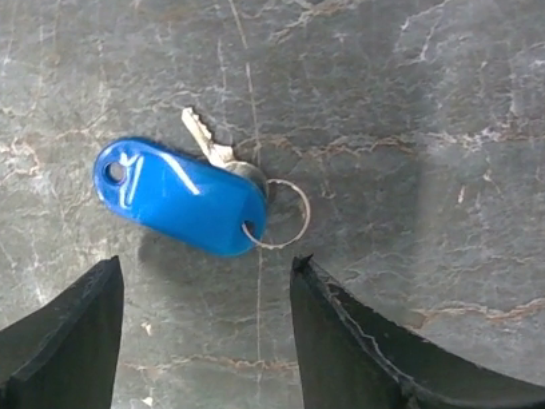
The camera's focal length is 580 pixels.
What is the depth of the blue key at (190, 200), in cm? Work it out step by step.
True span ≈ 4.9 cm
Opposite edges: (94, 164), (263, 228)
Span in the image = √((263 − 94)² + (228 − 164)²) = 181 px
Distance from the camera = focal length × true span ÷ span in the image = 580 × 4.9 ÷ 181 = 15.7 cm
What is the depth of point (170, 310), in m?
0.17
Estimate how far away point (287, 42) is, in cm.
14.4
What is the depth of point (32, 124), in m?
0.16
